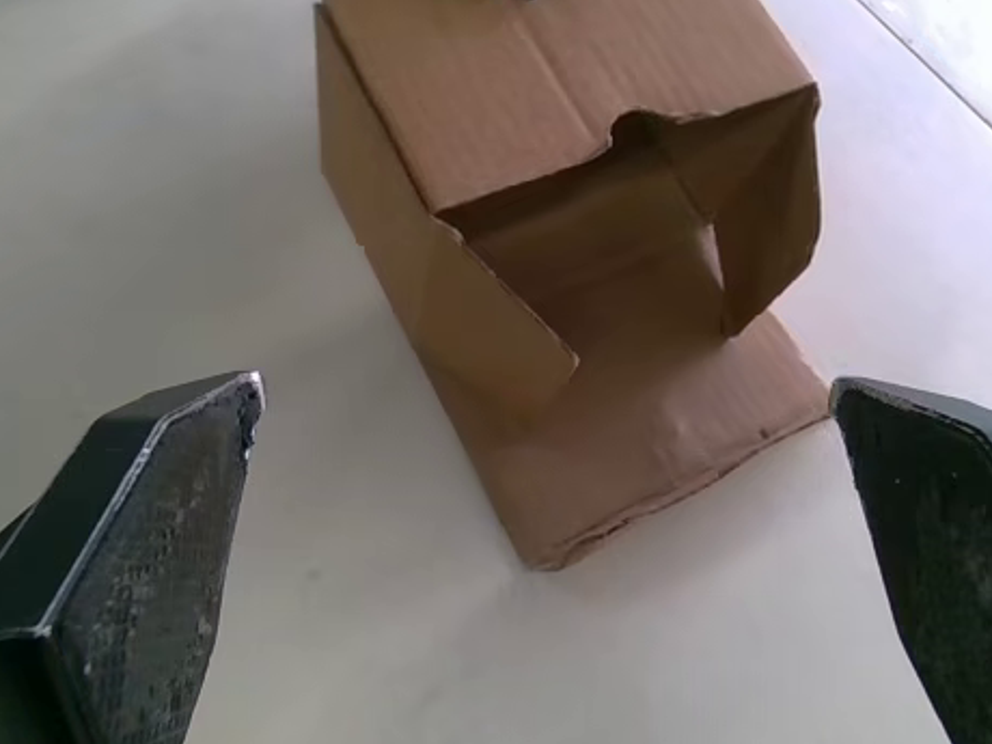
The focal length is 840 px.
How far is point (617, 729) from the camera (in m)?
0.177
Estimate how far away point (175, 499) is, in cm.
7.6
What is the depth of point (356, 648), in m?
0.183
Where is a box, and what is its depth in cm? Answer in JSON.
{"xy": [654, 74], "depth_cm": 17.9}
